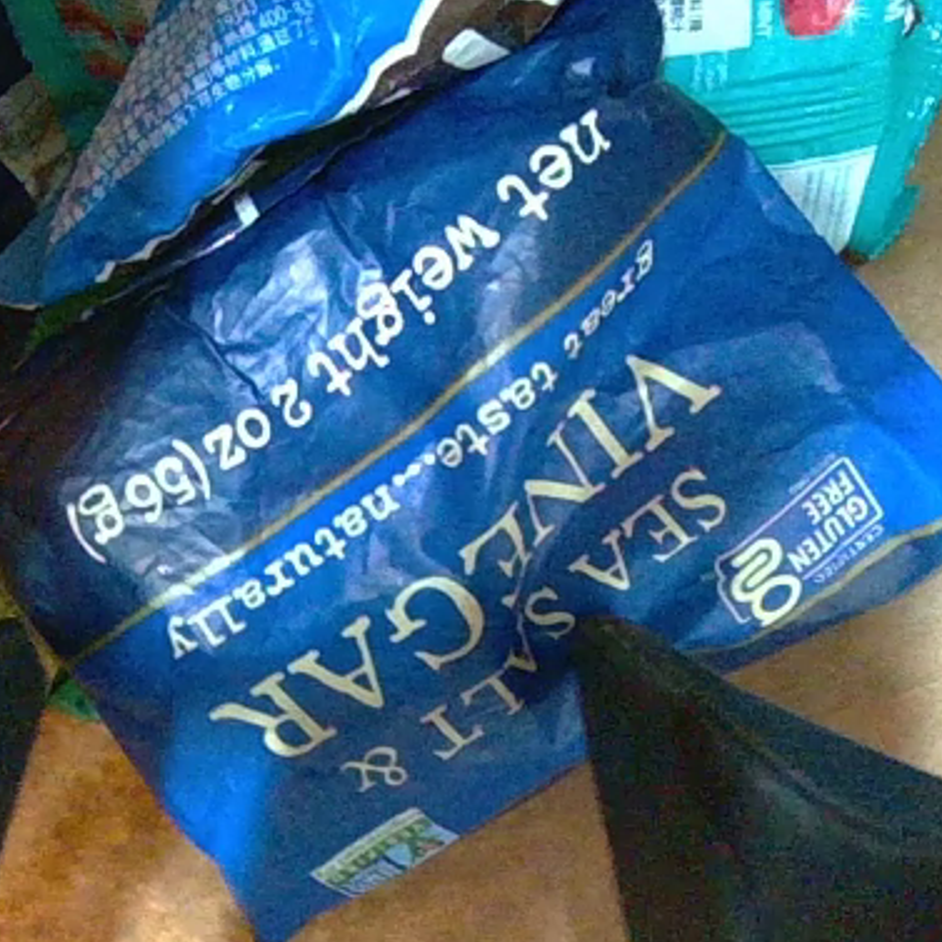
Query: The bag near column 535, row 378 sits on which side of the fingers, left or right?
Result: To center on the bag near column 535, row 378, the arm must translate right.
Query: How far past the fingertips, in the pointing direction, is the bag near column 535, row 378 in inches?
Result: The along-axis distance from the fingertips to the bag near column 535, row 378 works out to 0.9 inches.
